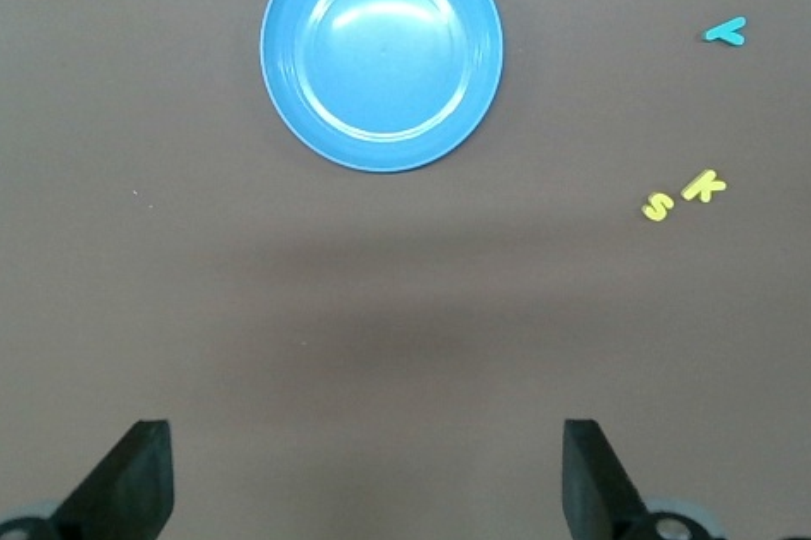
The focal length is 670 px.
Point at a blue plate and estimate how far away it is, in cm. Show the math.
Location: (381, 26)
Edges: (261, 48), (501, 48)
Span in pixels = 501 - 261 = 240 px
True span ≈ 19.7 cm
Distance = focal length × true span / span in pixels = 670 × 19.7 / 240 = 55.0 cm
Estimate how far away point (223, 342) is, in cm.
60.5
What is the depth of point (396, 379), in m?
0.608
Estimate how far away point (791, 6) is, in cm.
55.0
